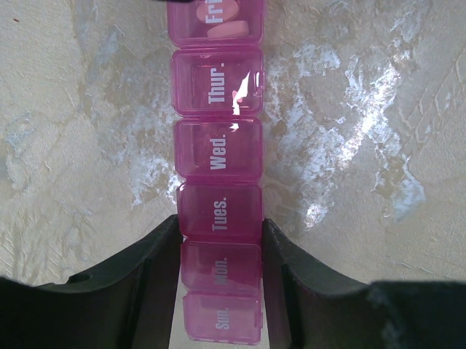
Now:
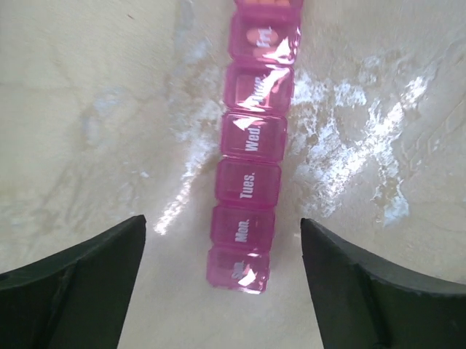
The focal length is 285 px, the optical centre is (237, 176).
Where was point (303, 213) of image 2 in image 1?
[287, 223]
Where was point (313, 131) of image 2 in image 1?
[278, 118]
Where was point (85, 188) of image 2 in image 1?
[26, 240]
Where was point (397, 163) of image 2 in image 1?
[397, 137]
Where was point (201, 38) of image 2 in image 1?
[109, 28]
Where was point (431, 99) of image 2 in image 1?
[429, 39]
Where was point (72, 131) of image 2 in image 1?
out of view
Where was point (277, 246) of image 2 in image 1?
hidden
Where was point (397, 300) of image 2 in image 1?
on the gripper
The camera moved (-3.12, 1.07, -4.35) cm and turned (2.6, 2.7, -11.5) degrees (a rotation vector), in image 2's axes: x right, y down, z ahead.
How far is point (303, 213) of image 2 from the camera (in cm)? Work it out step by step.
Same point in image 1: (287, 223)
Lens distortion: small
With the camera's turn undone = (287, 223) rotated by (-2.6, -2.7, 11.5) degrees = (262, 244)
Disparity in x = 262 - 303 = -41 px
Pixels from centre = 262 - 237 = 25 px
Depth = (focal length * move right - pixels from centre * move ahead) / disparity = (285 * (-3.12) - 25 * (-4.35)) / (-41) = (-889.2 - (-108.75)) / (-41) = -780.45 / (-41) = 19.0 cm
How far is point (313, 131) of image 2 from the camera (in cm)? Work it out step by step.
Same point in image 1: (278, 118)
Lens distortion: small
With the camera's turn undone = (278, 118) rotated by (-2.6, -2.7, 11.5) degrees = (273, 139)
Disparity in x = 273 - 313 = -40 px
Pixels from centre = 273 - 237 = 36 px
Depth = (focal length * move right - pixels from centre * move ahead) / disparity = (285 * (-3.12) - 36 * (-4.35)) / (-40) = (-889.2 - (-156.6)) / (-40) = -732.6 / (-40) = 18.3 cm
